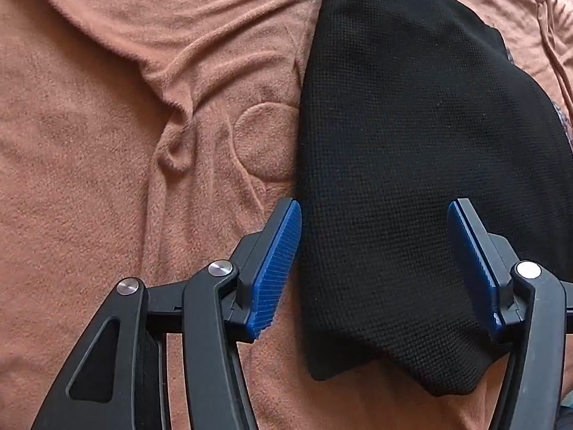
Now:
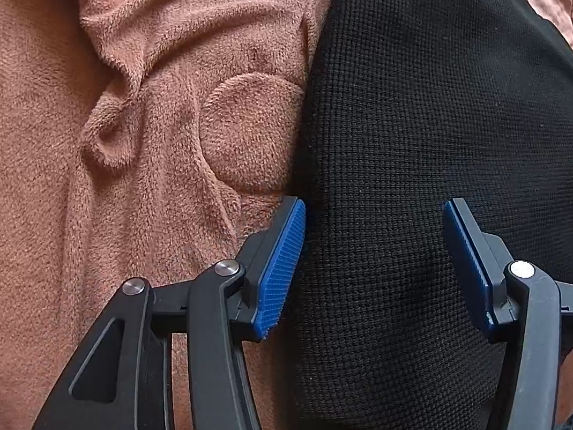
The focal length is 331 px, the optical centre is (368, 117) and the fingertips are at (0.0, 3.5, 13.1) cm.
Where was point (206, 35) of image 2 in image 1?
[229, 80]
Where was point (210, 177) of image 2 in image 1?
[244, 172]
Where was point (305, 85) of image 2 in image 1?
[300, 109]
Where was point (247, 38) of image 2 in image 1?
[258, 79]
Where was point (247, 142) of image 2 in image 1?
[266, 148]
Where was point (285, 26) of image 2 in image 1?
[283, 68]
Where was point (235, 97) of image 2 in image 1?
[254, 119]
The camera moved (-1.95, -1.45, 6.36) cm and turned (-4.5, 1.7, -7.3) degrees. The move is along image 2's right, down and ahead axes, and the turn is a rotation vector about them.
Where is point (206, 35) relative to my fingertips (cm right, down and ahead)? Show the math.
In image 1: (229, 80)
Lens distortion: too large to triangulate
Depth ≈ 12.4 cm
Right of the camera ≈ -6.8 cm
Down from the camera ≈ -3.5 cm
From the fingertips = (right, down, depth) − fingertips = (-6.8, -3.5, 12.4) − (0.0, 3.5, 13.1) = (-6.8, -7.0, -0.7) cm
Between the fingers? no
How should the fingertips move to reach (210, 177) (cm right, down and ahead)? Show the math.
In image 1: (244, 172)
Lens distortion: significant, but it mostly cancels in the depth
Corrected for the turn = (244, 172) rotated by (4.5, -1.7, 7.3) degrees = (229, 129)
Shift in y = 129 − 177 = -48 px
Pixels from centre = 129 − 117 = 12 px
Depth = (focal length × move down − pixels from centre × move ahead) ÷ shift = (331 × (-1.45) − 12 × 6.36) ÷ (-48) = (-479.95 − 76.32) ÷ (-48) = -556.27 ÷ (-48) = 11.6 cm
Right of the camera ≈ -6.1 cm
Down from the camera ≈ 2.3 cm
From the fingertips = (right, down, depth) − fingertips = (-6.1, 2.3, 11.6) − (0.0, 3.5, 13.1) = (-6.1, -1.2, -1.5) cm
Between the fingers? no
